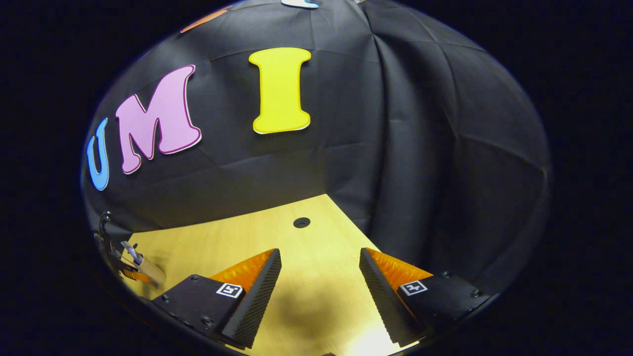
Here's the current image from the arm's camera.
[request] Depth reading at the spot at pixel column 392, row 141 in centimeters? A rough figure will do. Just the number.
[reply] 46
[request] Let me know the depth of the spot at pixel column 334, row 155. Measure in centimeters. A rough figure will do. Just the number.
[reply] 53
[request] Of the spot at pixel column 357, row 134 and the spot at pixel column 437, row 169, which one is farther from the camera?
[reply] spot at pixel column 357, row 134
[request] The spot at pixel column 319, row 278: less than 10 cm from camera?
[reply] No
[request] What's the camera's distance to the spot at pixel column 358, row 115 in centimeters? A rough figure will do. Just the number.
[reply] 48
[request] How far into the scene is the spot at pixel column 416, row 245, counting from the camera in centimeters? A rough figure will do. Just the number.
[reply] 49
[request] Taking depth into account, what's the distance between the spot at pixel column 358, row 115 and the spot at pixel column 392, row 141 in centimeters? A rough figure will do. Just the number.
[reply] 15
